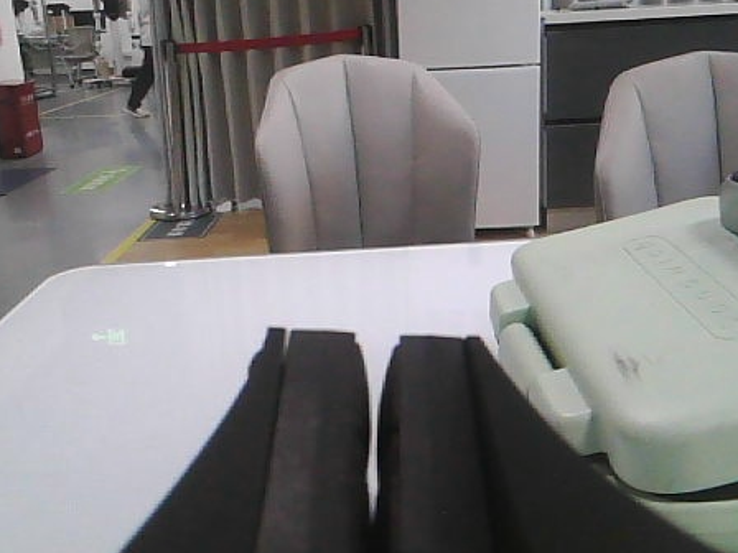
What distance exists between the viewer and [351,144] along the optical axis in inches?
70.24

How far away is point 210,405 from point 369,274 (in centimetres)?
29.3

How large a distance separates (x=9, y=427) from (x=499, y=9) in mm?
2954

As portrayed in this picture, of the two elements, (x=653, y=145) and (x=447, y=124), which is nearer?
(x=653, y=145)

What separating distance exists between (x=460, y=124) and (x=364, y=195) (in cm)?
27.0

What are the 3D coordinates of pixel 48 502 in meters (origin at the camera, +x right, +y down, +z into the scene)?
(-0.189, 0.133, 0.500)

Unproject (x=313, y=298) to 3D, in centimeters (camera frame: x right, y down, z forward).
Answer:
(-5.4, 2.1, 79.5)

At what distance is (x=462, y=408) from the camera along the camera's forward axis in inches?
4.01

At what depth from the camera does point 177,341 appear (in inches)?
28.13

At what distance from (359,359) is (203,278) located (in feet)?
2.546

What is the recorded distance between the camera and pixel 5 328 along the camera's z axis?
0.767 meters

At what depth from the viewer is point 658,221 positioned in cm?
54.8

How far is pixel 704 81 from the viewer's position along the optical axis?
1.387 meters

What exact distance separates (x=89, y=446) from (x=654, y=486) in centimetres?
36.6

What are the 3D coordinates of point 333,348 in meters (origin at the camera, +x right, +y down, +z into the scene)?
(-0.005, 0.010, 0.112)

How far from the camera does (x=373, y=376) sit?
2.056 feet

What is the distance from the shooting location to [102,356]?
0.693 metres

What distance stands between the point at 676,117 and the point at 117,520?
119.0 centimetres

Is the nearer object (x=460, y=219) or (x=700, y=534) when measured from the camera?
(x=700, y=534)

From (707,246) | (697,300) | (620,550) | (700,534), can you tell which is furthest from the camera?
(707,246)

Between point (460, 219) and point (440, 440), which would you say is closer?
point (440, 440)

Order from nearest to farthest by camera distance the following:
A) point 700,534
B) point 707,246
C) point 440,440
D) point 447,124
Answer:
point 440,440
point 700,534
point 707,246
point 447,124

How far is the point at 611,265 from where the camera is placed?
506 millimetres
